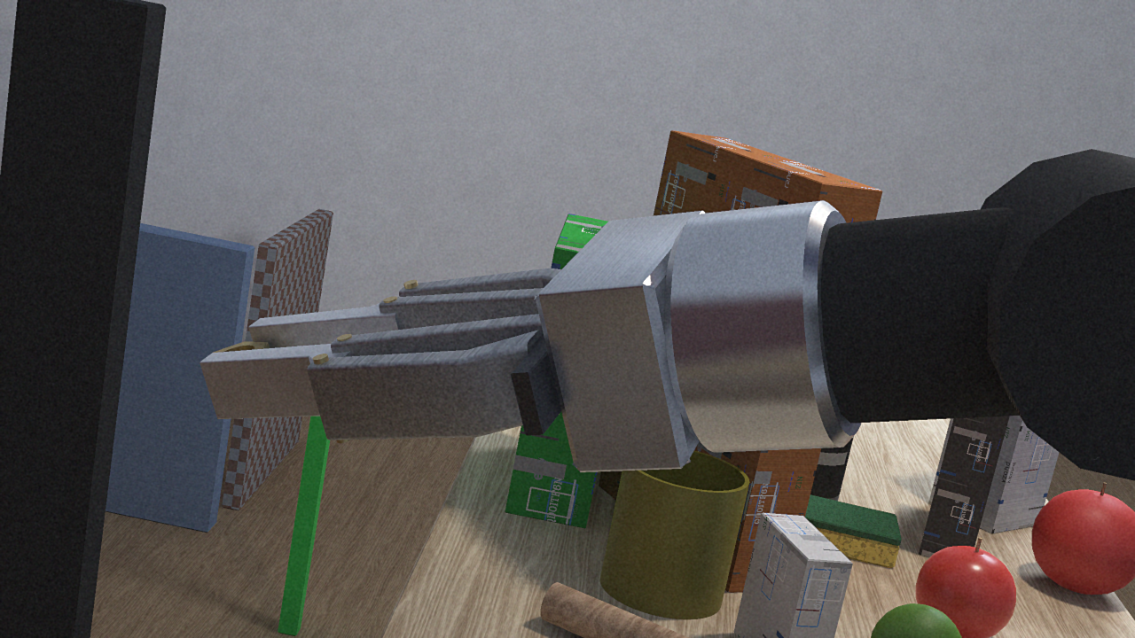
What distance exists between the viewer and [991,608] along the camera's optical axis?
963 mm

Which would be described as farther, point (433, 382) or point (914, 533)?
point (914, 533)

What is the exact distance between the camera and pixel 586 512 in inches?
41.73

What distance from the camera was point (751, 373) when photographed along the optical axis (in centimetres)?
37.5

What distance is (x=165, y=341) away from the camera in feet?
10.118

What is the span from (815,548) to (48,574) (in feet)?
5.367

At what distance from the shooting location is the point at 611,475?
1.141 m

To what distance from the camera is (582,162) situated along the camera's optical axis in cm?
427.1

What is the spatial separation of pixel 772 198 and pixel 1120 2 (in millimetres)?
4307

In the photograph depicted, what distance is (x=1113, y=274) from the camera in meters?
0.332

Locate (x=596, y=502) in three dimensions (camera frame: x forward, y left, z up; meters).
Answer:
(1.120, -0.022, -0.142)

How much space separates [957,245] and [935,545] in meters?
0.817

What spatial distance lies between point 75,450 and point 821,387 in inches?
76.80

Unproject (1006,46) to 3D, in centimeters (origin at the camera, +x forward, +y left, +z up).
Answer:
(470.2, -141.9, 88.1)

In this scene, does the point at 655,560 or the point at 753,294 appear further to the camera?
the point at 655,560

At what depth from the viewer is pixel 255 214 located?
3961mm

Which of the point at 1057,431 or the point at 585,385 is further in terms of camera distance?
the point at 585,385

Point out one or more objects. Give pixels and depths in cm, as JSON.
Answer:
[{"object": "box", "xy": [792, 581], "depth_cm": 86.7}, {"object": "mug", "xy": [675, 537], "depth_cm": 92.6}]
